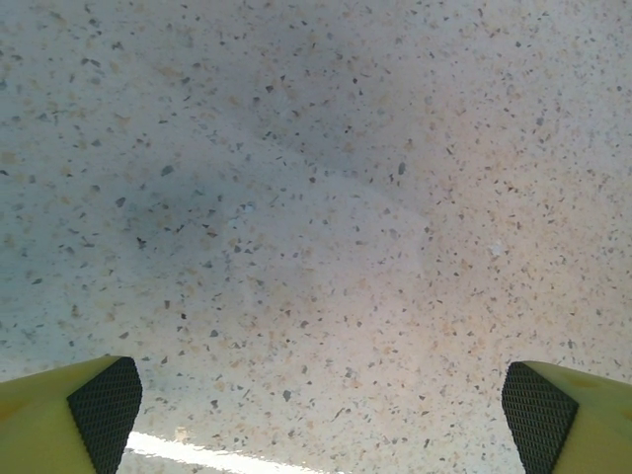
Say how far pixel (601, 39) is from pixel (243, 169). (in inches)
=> 8.2in
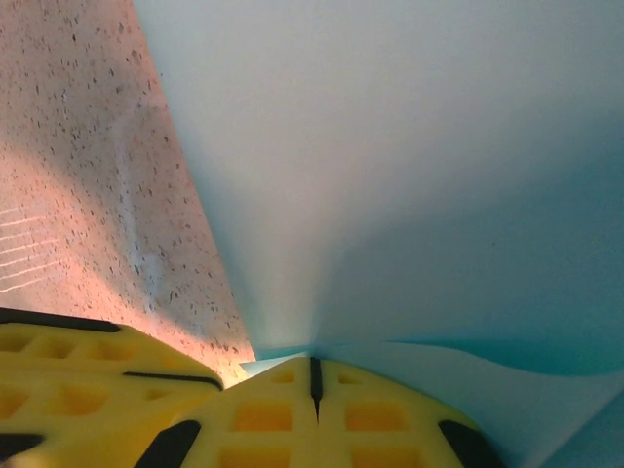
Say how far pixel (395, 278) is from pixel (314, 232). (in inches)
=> 0.8in
